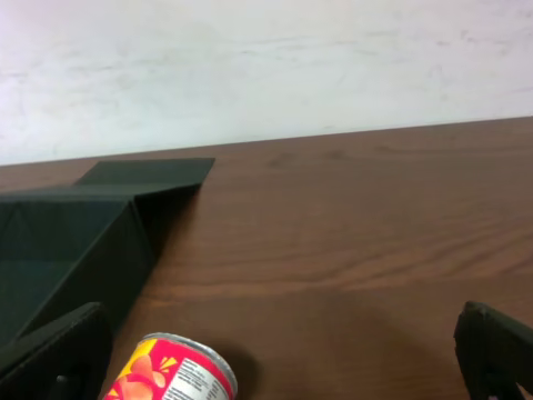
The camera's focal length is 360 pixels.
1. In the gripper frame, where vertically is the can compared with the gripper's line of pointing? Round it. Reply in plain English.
Target offset 9cm down.
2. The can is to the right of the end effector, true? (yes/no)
no
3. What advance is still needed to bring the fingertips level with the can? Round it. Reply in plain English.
6cm in the pointing direction.
